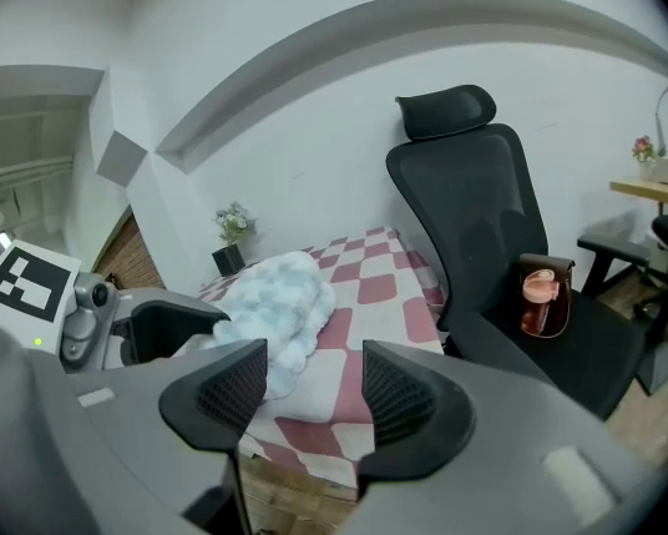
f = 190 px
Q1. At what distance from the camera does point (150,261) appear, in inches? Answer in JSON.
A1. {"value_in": 46.2}

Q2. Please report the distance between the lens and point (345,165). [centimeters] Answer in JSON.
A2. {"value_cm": 63.7}

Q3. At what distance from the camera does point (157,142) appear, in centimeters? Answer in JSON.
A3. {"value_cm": 54.5}

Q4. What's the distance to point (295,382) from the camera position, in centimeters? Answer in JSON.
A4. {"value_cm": 19.0}

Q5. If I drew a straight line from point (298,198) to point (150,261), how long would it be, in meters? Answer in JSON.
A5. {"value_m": 1.523}

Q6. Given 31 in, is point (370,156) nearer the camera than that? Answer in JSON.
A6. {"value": true}

